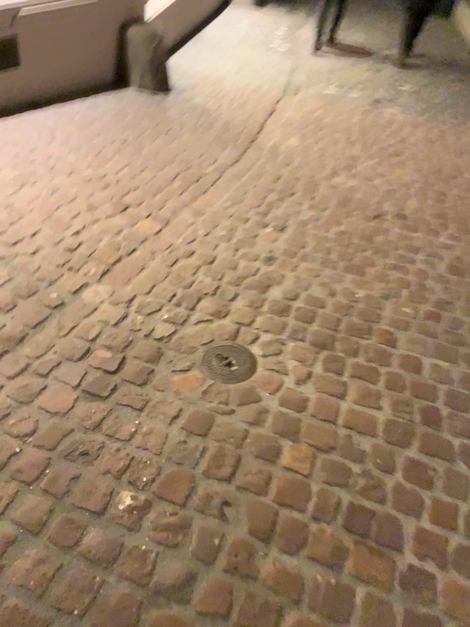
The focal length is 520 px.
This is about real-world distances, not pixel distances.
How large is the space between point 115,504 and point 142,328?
0.70 meters

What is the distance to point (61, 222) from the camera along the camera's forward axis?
233 centimetres

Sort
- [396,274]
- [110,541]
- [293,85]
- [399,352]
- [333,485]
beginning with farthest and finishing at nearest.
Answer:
[293,85] → [396,274] → [399,352] → [333,485] → [110,541]

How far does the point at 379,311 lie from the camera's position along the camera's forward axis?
210 cm

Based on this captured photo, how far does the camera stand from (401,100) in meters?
4.77

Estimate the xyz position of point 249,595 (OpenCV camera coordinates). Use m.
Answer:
(0.04, 0.66, 1.17)

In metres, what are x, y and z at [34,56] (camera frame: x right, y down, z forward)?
(-1.20, -1.51, 3.12)

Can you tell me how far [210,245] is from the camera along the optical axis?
237 cm

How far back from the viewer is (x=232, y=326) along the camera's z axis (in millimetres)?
1932

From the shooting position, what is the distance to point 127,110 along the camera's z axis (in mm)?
3549

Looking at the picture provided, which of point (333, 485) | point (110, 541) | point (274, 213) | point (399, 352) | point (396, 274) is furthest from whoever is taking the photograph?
point (274, 213)

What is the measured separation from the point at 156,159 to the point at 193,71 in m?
2.15

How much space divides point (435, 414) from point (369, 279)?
76 cm

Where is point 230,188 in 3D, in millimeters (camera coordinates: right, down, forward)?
(-22, -656, 2867)

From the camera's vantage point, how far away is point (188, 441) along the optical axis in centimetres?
149

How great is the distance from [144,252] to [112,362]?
69cm

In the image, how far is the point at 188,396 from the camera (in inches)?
64.2

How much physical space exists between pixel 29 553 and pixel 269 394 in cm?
81

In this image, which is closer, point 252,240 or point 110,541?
point 110,541

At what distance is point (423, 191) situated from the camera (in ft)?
10.2

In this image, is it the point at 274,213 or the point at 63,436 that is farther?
the point at 274,213

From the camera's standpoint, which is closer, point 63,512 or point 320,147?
point 63,512

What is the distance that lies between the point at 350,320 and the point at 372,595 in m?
1.04
